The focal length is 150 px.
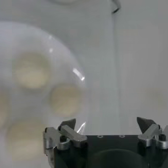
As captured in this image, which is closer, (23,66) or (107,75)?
(23,66)

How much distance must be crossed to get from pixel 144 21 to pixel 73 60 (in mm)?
314

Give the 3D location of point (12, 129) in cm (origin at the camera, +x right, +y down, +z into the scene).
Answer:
(-13.9, 8.9, 30.7)

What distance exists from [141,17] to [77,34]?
0.254 meters

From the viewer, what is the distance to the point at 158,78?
1.524 feet

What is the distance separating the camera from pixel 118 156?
128 mm

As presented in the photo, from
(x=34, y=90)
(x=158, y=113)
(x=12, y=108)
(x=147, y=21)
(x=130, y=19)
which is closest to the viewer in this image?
(x=12, y=108)

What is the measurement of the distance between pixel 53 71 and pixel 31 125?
133 millimetres

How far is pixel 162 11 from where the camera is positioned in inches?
18.71

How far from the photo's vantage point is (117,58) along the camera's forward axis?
58.0cm

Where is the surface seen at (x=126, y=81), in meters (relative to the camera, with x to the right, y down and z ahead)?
(0.161, -0.008, 0.552)

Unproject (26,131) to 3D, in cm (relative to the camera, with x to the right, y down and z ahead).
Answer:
(-11.8, 9.9, 32.2)

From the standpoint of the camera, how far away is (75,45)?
17.70 inches

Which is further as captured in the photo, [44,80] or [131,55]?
[131,55]

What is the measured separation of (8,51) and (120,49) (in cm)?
40.1

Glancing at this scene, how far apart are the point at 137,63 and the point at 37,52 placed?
34.2 centimetres

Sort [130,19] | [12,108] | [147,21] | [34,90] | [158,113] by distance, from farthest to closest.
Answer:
[130,19] → [147,21] → [158,113] → [34,90] → [12,108]

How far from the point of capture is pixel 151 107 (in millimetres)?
474

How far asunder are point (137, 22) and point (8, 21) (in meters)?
0.418

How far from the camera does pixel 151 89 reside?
1.574 ft

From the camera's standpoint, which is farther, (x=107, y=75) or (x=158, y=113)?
(x=107, y=75)

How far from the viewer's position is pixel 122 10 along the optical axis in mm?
593

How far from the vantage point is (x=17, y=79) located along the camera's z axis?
12.89 inches
